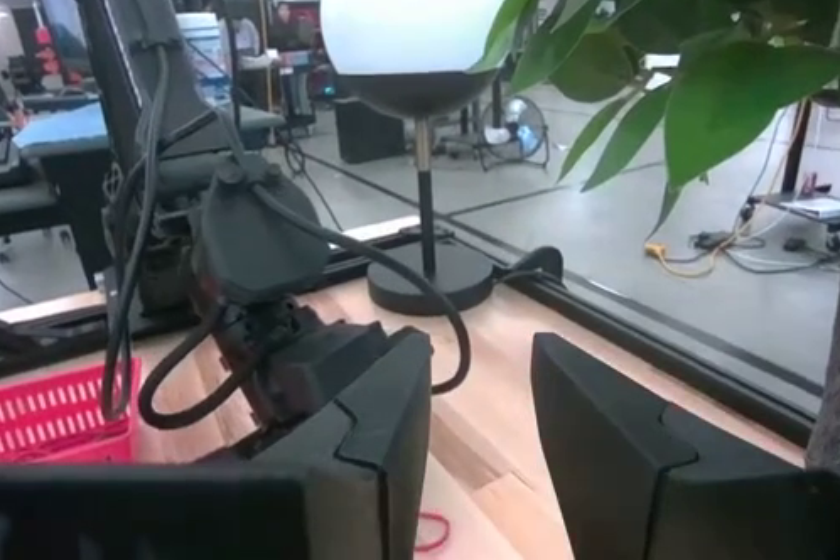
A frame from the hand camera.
the potted plant seen at [786, 26] horizontal offset from tool tip: Right by 58 mm.
camera-to-potted plant seen at [786, 26] distance: 105 mm.
the potted plant seen at [786, 26] up/down from approach axis (gripper frame): Up by 61 mm.
